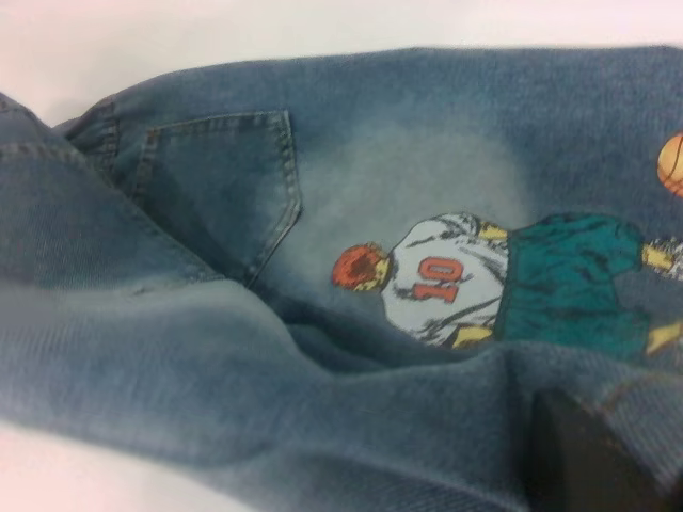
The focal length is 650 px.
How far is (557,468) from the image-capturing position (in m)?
0.097

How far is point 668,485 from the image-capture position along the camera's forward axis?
97 mm

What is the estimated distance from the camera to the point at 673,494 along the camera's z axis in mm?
97
